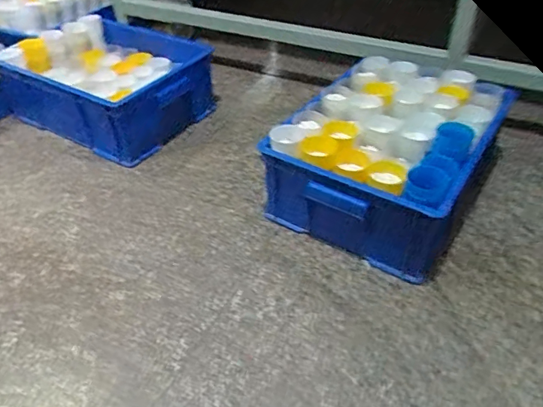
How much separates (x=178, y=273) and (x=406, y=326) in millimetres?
393

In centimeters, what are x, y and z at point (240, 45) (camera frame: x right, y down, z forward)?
(-9.7, -50.2, 148.2)

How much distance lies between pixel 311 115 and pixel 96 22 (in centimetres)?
74.2

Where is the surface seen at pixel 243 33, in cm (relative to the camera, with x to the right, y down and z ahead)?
(-8.2, -50.6, 138.5)

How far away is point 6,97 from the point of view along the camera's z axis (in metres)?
1.139

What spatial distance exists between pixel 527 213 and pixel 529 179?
0.124 m

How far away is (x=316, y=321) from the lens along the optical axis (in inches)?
29.24

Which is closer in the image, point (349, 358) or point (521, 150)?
point (349, 358)

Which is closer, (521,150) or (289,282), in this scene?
(289,282)

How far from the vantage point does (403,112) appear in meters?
0.885

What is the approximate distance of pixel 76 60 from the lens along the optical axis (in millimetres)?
1237

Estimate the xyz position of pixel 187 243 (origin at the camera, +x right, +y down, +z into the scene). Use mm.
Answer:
(-158, 76, 878)

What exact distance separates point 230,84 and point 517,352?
1070mm

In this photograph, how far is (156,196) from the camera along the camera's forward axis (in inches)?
38.60

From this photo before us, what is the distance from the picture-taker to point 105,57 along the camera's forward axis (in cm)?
123.7

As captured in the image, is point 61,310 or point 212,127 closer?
point 61,310

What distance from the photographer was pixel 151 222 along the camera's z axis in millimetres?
921

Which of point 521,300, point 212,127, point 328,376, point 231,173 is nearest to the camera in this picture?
point 328,376

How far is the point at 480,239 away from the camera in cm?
88.4

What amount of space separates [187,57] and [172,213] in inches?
20.15

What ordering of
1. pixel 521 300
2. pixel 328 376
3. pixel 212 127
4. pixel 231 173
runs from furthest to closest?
1. pixel 212 127
2. pixel 231 173
3. pixel 521 300
4. pixel 328 376

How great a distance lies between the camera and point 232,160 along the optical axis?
3.529ft

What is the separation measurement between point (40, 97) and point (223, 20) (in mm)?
597
